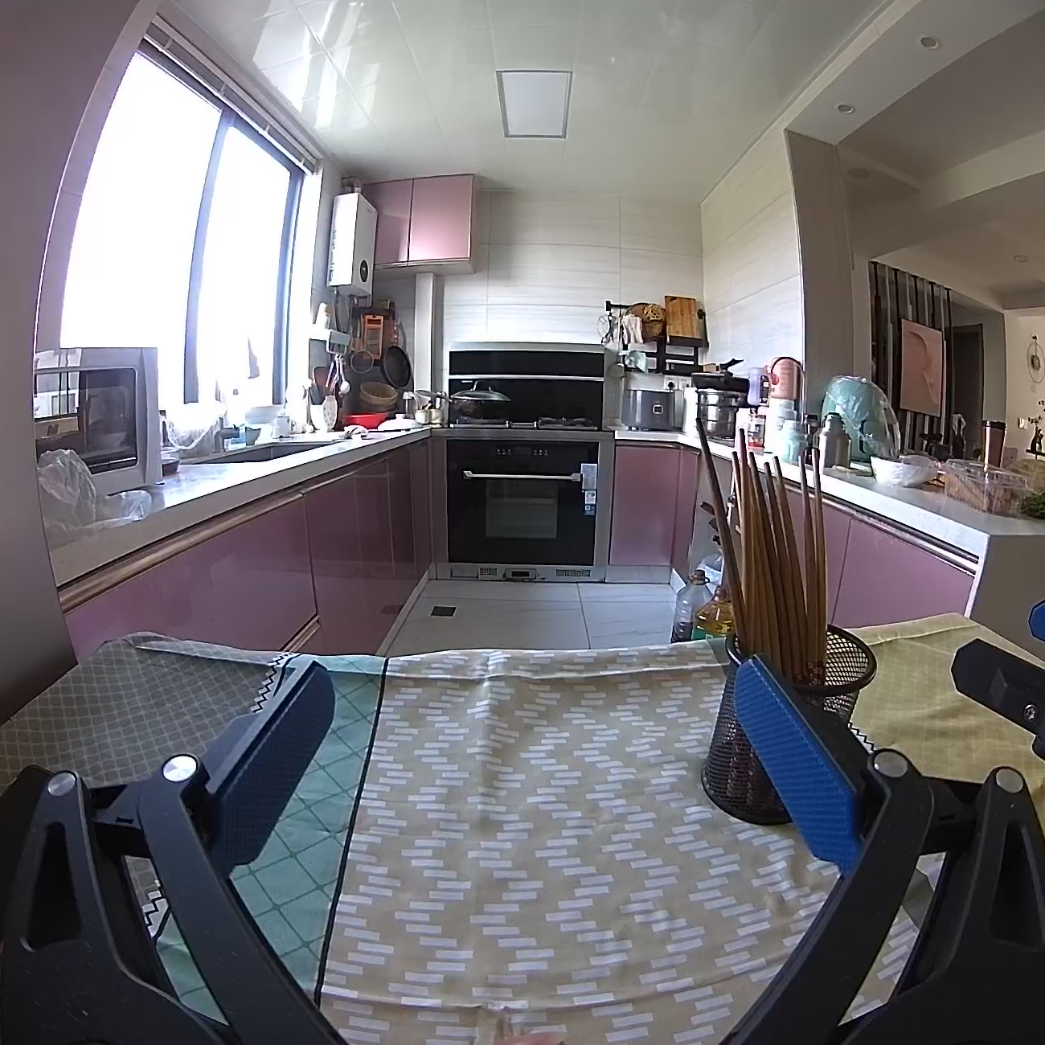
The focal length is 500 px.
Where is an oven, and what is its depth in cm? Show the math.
Location: (527, 498)
Opposite edges: (433, 502), (610, 506)
Apparent size = √((610 - 433)² + (506 - 502)²) = 177 px
True size ≈ 88.6 cm
Depth = focal length · true size / apparent size = 500 · 88.6 / 177 = 250.3 cm
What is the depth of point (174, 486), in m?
0.73
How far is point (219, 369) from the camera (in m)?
1.27
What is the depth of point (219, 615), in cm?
70.0
